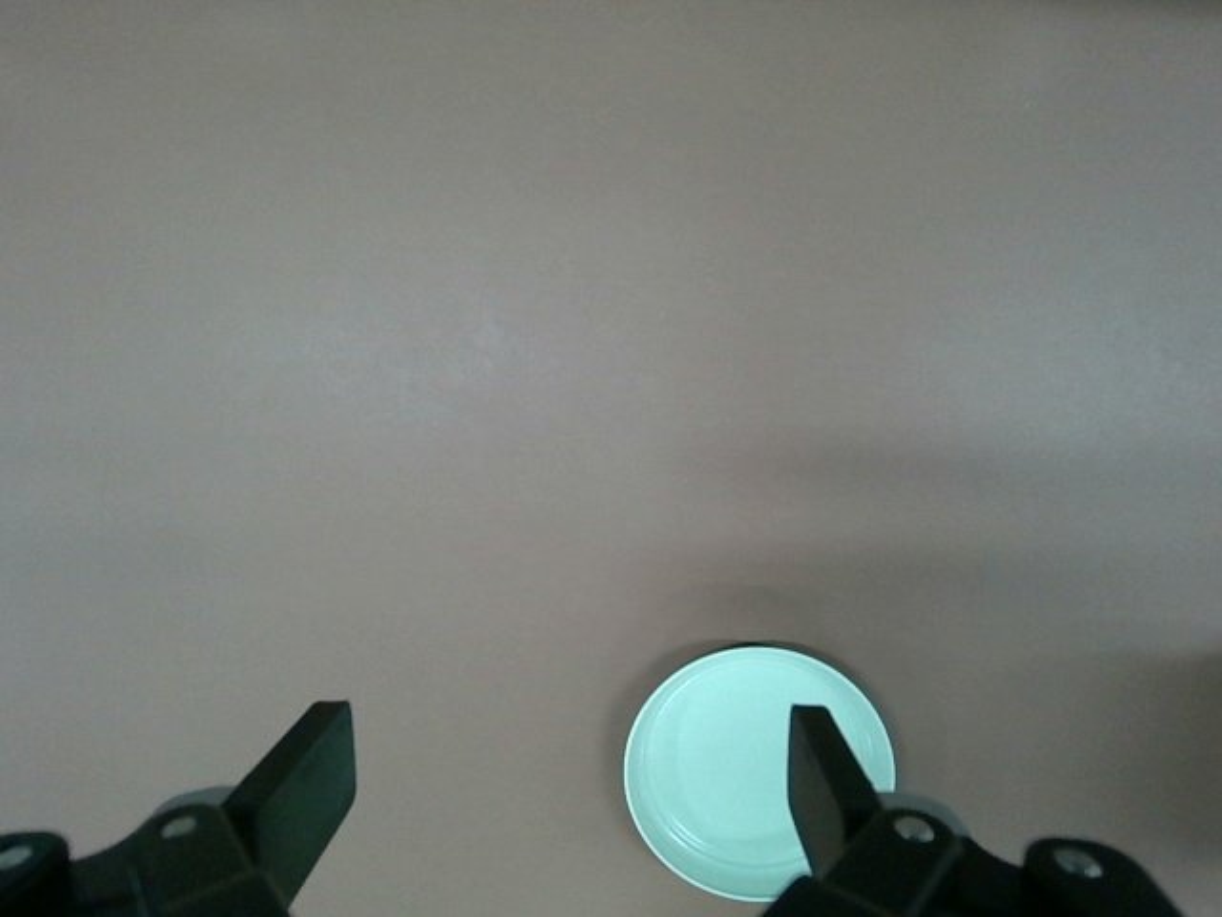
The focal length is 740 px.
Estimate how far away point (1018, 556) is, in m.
0.528
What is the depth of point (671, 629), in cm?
54.9
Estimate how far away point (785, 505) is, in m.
0.534
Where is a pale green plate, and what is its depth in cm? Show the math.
Pixel: (707, 755)
Endpoints: (657, 856), (840, 674)
Span in the image = √((840 - 657)² + (856 - 674)²) = 258 px
Real span ≈ 18.8 cm
Distance from the camera = focal length × real span / span in the image = 740 × 18.8 / 258 = 53.9 cm
